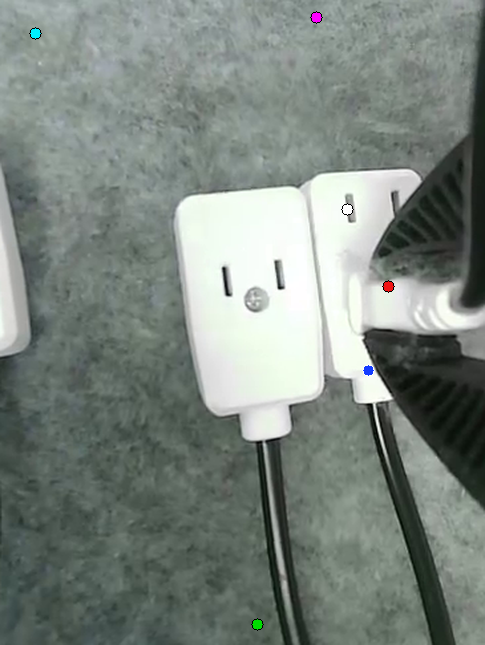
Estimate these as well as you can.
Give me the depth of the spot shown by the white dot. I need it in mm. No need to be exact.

160 millimeters

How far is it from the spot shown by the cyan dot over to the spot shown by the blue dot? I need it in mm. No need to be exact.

130 millimeters

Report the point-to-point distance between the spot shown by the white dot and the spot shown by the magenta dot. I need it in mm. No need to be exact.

67 millimeters

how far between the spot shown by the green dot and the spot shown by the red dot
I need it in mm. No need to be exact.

100 millimeters

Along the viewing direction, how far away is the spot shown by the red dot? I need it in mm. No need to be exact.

121 millimeters

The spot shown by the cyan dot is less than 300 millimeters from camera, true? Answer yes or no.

yes

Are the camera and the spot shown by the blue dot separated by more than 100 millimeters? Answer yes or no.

yes

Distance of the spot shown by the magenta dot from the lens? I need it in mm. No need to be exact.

180 millimeters

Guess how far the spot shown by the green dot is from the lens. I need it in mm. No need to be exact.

165 millimeters

